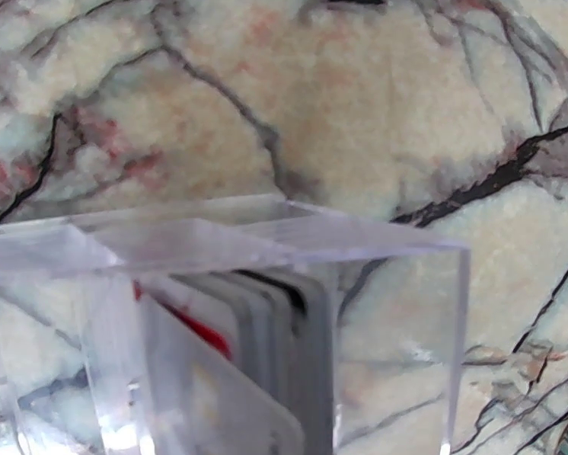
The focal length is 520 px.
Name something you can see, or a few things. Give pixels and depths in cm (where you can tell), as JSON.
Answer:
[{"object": "clear plastic case", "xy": [388, 344]}, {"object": "frontmost pale grey card", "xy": [243, 443], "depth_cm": 8.3}]

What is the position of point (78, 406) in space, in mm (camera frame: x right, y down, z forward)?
(-65, 57, 146)

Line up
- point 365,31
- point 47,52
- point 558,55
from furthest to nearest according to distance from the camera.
1. point 558,55
2. point 365,31
3. point 47,52

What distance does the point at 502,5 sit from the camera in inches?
6.34

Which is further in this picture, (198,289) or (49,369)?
(49,369)

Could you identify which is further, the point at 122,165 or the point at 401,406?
the point at 401,406

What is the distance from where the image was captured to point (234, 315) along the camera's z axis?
0.084 metres

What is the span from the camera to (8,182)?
0.424 ft

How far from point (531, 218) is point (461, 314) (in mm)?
47

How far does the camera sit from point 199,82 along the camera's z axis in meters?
0.139

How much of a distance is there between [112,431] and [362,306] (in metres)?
0.093

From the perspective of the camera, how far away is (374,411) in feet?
0.581

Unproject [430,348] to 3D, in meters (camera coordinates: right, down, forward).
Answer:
(0.054, 0.044, 0.178)

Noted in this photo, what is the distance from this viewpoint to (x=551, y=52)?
0.560ft

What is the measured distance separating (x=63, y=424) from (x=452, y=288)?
5.57 inches

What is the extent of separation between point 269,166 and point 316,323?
7.0cm

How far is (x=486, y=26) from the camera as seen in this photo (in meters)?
0.161

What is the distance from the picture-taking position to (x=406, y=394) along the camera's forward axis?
7.07 inches
